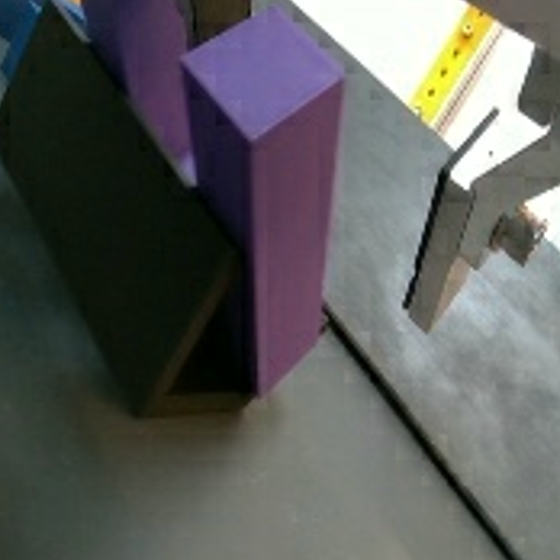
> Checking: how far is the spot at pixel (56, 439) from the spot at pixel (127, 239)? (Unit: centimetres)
My estimate is 5.3 cm.
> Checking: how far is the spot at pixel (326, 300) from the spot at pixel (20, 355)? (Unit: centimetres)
My estimate is 26.6 cm.
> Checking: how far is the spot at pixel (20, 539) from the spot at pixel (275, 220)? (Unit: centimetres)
My estimate is 7.9 cm.
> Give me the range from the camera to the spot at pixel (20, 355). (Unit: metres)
It's about 0.131 m away.
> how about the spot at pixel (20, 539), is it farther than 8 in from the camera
nope
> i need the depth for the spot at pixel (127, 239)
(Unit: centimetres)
I'd estimate 15.7 cm.
